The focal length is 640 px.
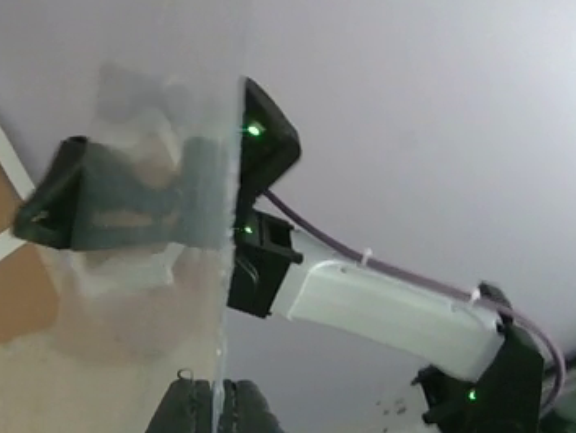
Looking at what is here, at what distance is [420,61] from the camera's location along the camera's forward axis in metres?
0.73

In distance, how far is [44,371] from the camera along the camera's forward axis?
2.141ft

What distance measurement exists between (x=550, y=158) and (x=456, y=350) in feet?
1.15

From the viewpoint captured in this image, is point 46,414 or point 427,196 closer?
point 46,414

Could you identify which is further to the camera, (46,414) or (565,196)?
(565,196)

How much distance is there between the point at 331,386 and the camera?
3.005ft

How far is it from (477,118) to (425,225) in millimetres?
144

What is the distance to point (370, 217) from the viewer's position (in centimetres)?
81.1

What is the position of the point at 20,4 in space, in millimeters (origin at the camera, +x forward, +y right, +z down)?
(749, -333, -266)

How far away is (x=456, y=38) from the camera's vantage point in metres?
0.72

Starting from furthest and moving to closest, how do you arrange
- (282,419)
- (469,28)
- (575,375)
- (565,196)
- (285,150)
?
(282,419) → (575,375) → (565,196) → (469,28) → (285,150)

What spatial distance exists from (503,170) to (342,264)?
14.50 inches

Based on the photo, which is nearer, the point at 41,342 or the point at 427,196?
the point at 41,342

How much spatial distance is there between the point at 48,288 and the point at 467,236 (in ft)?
1.69

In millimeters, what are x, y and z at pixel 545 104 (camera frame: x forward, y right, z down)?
(751, 288, -126)

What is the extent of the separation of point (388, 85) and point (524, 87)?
5.88 inches

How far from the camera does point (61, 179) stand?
33.1 centimetres

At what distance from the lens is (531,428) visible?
53.3cm

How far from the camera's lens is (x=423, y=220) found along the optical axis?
81.1 centimetres

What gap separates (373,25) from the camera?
0.72 m

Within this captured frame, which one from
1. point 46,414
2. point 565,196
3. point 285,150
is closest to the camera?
point 285,150

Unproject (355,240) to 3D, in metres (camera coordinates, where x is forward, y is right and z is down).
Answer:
(0.815, 0.082, 0.029)

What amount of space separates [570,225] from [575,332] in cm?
15.1
